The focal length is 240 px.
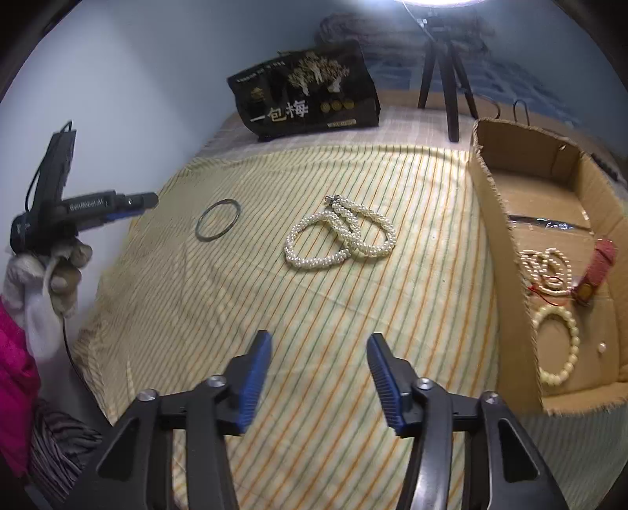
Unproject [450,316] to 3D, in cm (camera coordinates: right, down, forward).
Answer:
(9.8, 3.2, 15.5)

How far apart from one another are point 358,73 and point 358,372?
371 millimetres

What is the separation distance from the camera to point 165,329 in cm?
23.4

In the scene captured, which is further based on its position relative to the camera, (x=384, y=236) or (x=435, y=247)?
(x=384, y=236)

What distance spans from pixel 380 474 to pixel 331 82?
451 millimetres

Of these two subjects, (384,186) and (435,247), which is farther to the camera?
(384,186)

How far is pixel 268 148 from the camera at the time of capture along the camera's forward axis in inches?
14.59

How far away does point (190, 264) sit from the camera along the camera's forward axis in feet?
0.886

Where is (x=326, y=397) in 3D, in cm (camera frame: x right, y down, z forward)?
(0.7, 8.8, 15.4)

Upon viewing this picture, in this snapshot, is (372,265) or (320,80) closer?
(372,265)

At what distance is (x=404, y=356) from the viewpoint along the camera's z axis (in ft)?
0.500

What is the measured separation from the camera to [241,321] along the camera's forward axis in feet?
0.687

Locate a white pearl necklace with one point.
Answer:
(340, 237)

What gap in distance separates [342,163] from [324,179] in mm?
33

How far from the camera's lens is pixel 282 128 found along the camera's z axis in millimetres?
363

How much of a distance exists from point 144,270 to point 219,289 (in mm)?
178

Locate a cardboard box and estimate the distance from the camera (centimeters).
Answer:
(495, 219), 13.9 centimeters

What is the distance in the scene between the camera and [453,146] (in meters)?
0.256

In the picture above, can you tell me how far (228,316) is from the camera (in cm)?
21.6
